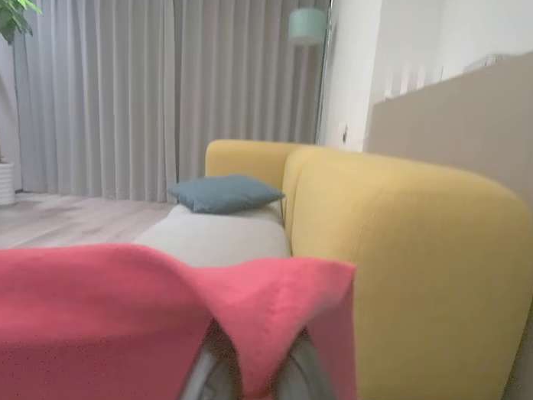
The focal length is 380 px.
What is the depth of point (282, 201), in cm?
215.6
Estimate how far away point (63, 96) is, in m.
3.701
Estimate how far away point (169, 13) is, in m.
3.458
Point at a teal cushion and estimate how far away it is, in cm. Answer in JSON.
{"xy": [213, 194], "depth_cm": 179.7}
